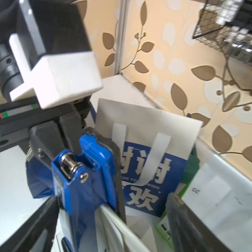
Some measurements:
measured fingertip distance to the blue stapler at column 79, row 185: 0.029 metres
